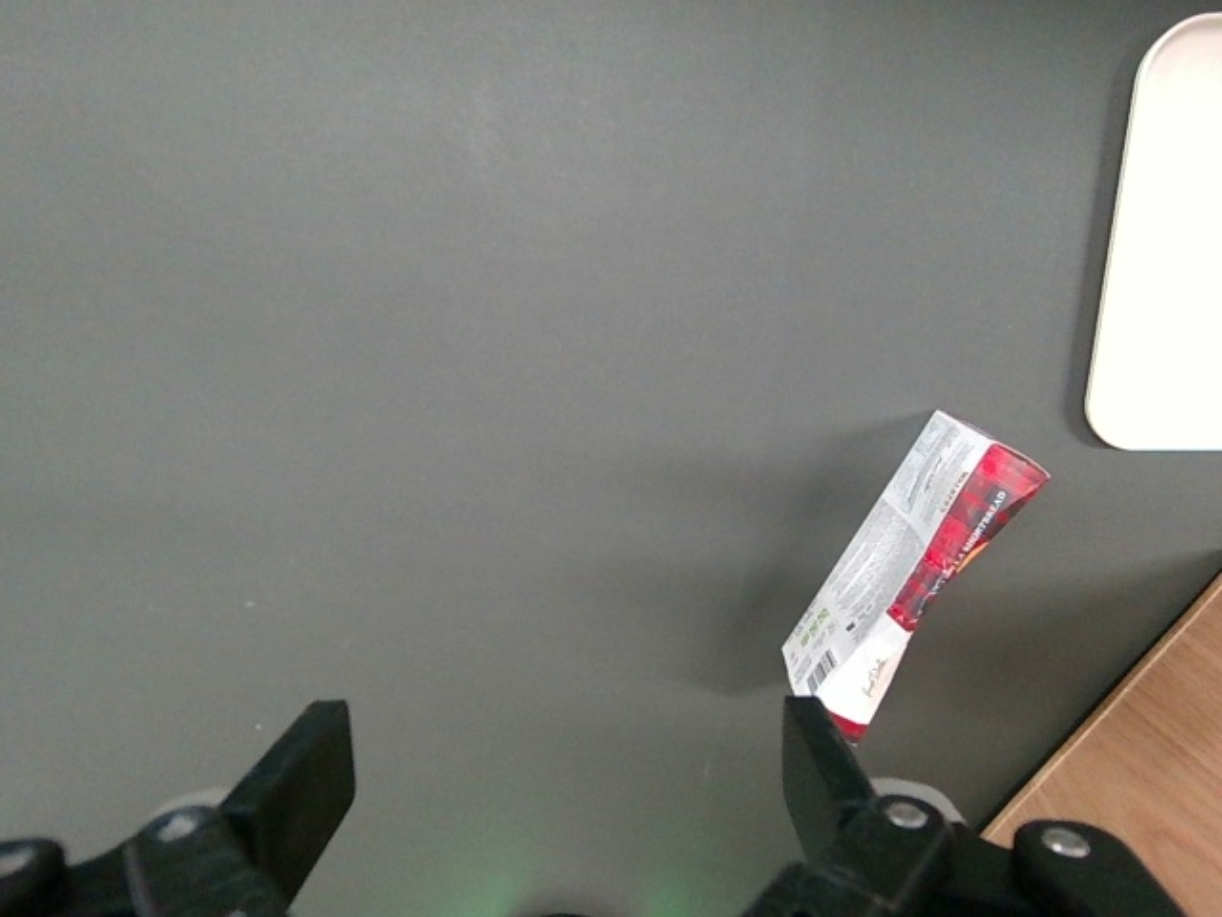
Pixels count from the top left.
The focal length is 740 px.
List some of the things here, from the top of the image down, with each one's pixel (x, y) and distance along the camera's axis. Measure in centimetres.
1. white plastic tray: [1156, 379]; 49.6 cm
2. red and white box: [957, 486]; 44.2 cm

